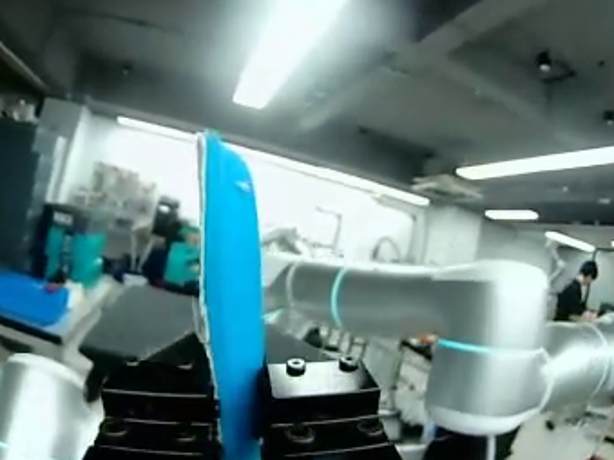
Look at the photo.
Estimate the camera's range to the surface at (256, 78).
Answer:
The surface at (256, 78) is at a depth of 2799 mm.
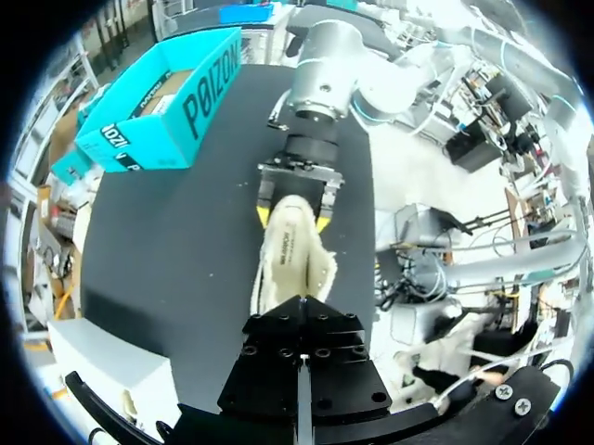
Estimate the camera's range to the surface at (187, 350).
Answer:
The surface at (187, 350) is at a depth of 251 mm.
